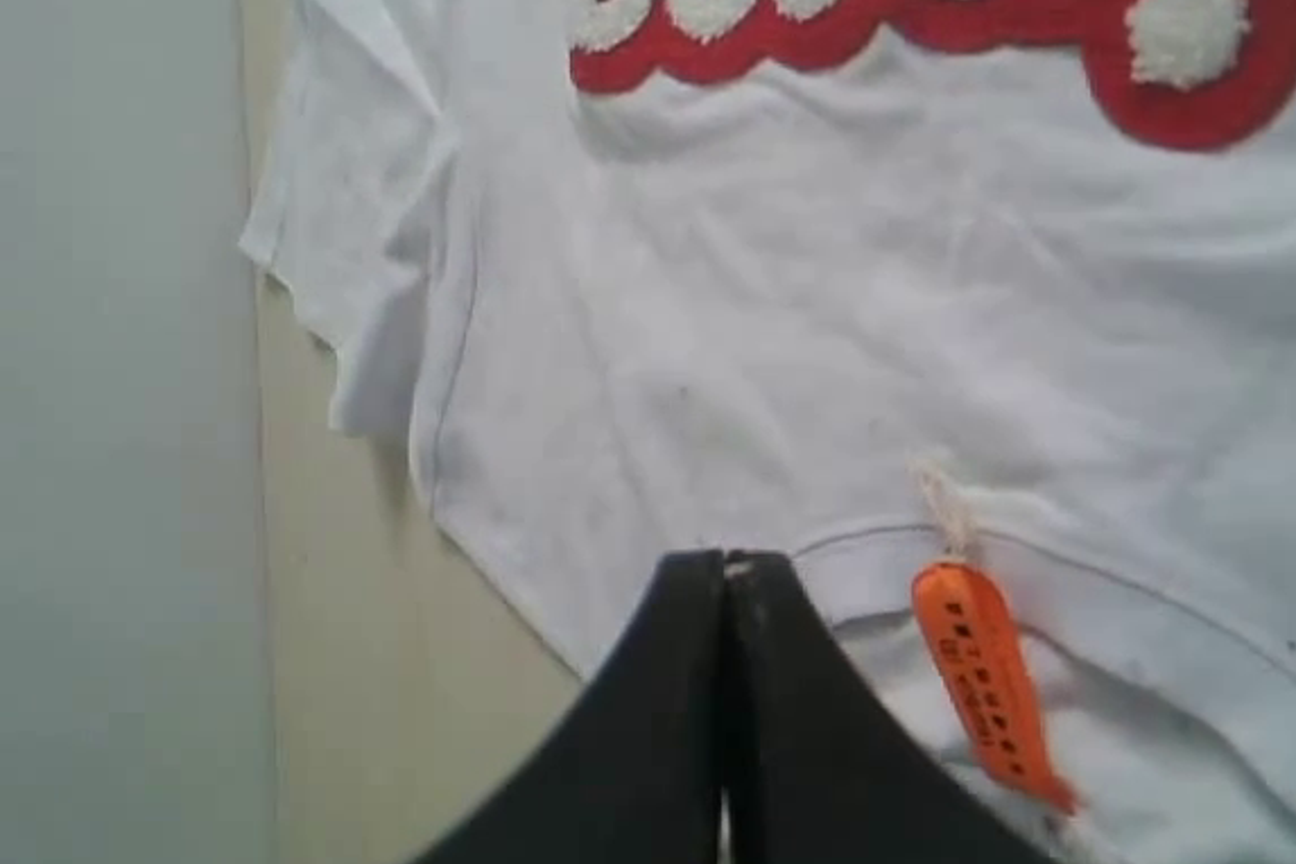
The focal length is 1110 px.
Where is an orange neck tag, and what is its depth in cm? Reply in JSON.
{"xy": [989, 681], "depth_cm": 21.7}
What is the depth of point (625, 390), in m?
0.317
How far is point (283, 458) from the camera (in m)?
0.512
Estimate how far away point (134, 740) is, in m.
0.506
